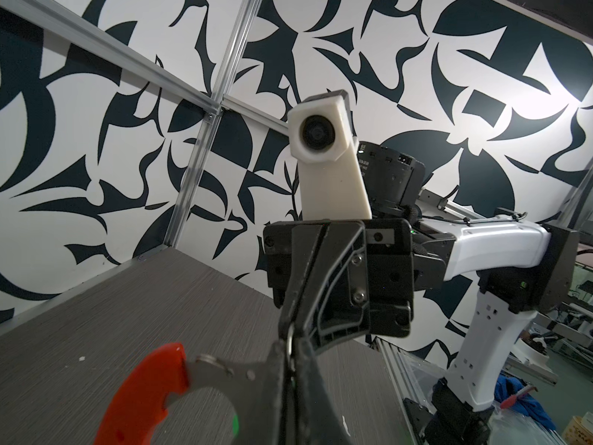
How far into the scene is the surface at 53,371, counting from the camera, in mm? Looks like 336 millimetres.
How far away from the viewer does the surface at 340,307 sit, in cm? I'd say 14.6 centimetres.
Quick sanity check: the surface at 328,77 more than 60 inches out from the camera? No.
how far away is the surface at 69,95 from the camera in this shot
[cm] Looks like 33.9 centimetres.
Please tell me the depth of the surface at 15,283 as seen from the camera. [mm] Estimated at 373 millimetres.
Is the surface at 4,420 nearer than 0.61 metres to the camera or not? Yes.
